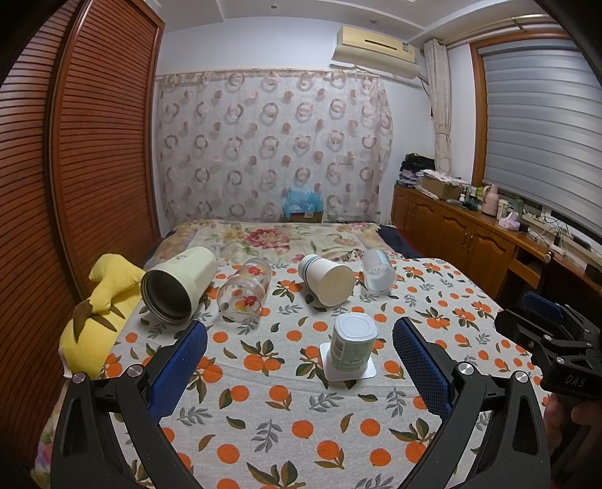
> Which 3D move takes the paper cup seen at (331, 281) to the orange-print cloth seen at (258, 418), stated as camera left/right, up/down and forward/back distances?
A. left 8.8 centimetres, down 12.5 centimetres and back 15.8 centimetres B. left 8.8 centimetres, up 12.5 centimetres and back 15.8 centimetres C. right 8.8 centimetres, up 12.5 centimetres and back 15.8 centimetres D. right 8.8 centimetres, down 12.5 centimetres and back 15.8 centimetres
A
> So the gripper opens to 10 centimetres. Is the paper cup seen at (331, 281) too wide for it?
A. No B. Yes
A
